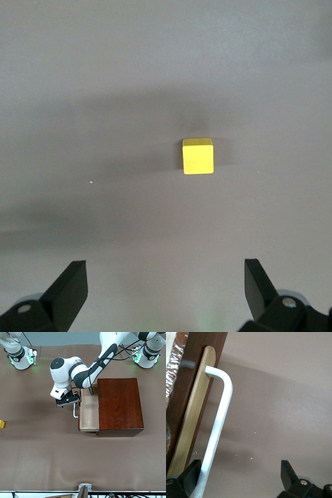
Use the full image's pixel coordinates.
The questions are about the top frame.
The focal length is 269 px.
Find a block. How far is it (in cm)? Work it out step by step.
Position in the image: (198, 156)
Opposite edges: (197, 137), (197, 174)
Apparent size = 174 - 137 = 37 px
True size ~ 6.4 cm
Depth = focal length * true size / apparent size = 269 * 6.4 / 37 = 46.5 cm
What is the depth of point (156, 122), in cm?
47.1
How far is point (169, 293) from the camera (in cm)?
59.7
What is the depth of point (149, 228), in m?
0.541
